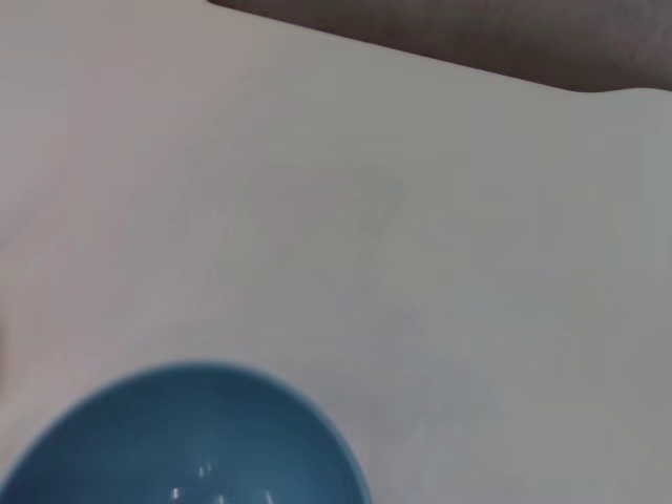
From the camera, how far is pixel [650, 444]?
Approximately 308mm
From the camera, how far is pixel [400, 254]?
Approximately 368mm
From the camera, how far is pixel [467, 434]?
Approximately 312mm
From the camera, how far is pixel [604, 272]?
Approximately 358mm
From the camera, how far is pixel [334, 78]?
Approximately 449mm
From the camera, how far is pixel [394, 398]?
Approximately 323mm
